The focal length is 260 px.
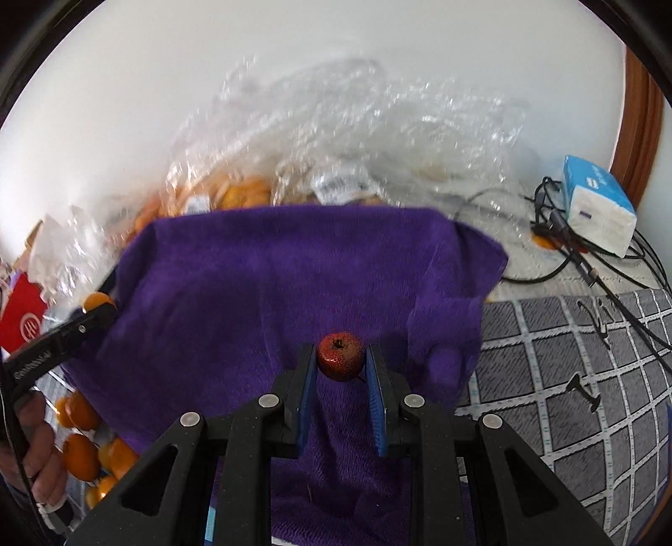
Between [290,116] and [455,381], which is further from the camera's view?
[290,116]

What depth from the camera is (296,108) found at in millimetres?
242

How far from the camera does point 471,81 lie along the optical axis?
20.1cm

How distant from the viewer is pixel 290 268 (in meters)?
0.201

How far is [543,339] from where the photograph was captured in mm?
127

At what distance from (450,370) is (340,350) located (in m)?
0.049

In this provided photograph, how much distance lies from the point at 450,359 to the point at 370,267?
0.328 ft

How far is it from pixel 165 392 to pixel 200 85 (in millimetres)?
363

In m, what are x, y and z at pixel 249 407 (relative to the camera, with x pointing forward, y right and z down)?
(0.071, -0.028, 0.037)

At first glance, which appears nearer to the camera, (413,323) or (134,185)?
(413,323)

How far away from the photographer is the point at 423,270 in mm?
168

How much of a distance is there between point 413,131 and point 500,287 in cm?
17.2

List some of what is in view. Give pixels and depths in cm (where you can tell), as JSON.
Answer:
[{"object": "blue-and-white tissue pack", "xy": [597, 206]}, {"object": "grey checked cloth", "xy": [588, 378]}, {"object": "small dark-red fruit", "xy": [340, 356], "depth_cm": 10.8}]

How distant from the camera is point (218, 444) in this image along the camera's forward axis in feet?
0.196

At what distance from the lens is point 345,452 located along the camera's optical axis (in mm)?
110

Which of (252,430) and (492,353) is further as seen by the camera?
(492,353)

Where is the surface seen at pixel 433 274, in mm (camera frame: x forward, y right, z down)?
(146, 55, -7)

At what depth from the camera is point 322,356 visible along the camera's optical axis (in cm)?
10.9
